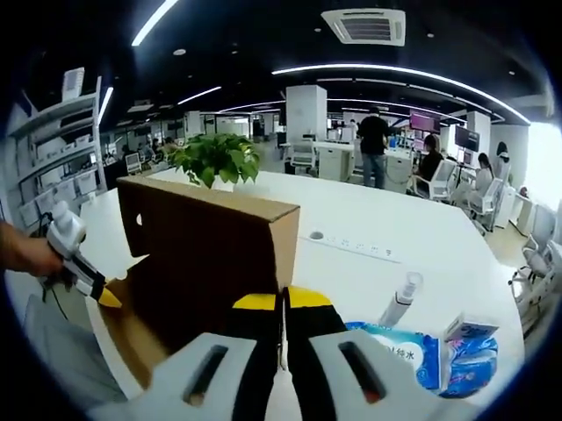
Find the distance between the white tube near x=399, y=297 and the spot at x=392, y=105.
[A] 1.59 meters
[B] 3.20 meters
[C] 6.42 meters
[D] 12.87 meters
-> C
Which one's nearer, the white tube near x=399, y=297 or the spot at x=418, y=230?
[A] the spot at x=418, y=230
[B] the white tube near x=399, y=297
-> B
What distance separates the spot at x=420, y=190 from the camera?
[A] 1.95 meters
[B] 1.26 meters
[C] 0.82 meters
[D] 0.53 meters
-> A
Please report the distance between the lens and the spot at x=183, y=124.
[A] 5.48 meters
[B] 9.79 meters
-> A
camera to the spot at x=315, y=117 distance pls
[A] 10.79 meters
[B] 4.92 meters
[C] 7.29 meters
-> B
How far into the scene is the spot at x=182, y=133, counting from the camera?
[A] 5.53 meters
[B] 2.93 meters
-> A
Please compute the straight-line distance between the spot at x=315, y=117 and the spot at x=420, y=190.
[A] 1.86 meters
[B] 3.92 meters
[C] 0.88 meters
-> B
